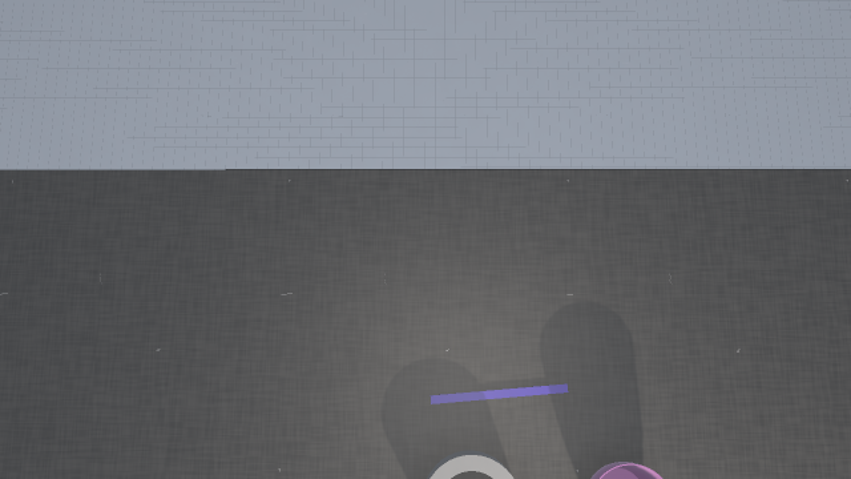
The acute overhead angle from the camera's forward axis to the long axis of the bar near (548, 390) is 87 degrees.
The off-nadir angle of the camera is 10 degrees.
